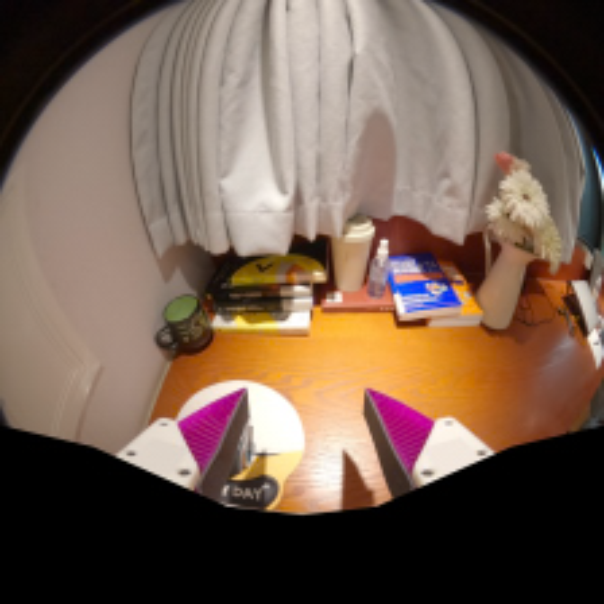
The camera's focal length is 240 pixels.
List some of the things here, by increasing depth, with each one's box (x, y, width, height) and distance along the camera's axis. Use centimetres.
white round placemat: [175, 380, 130, 76]; 34.0 cm
green mug: [156, 294, 57, 59]; 41.3 cm
yellow book: [429, 259, 54, 67]; 42.8 cm
white travel cup: [332, 216, 43, 75]; 45.0 cm
clear spray bottle: [367, 240, 21, 59]; 46.0 cm
yellow book: [213, 310, 100, 24]; 47.9 cm
blue book: [388, 253, 76, 68]; 48.3 cm
black book: [208, 283, 105, 19]; 48.3 cm
black book: [213, 297, 100, 18]; 48.7 cm
red book: [321, 283, 73, 30]; 51.9 cm

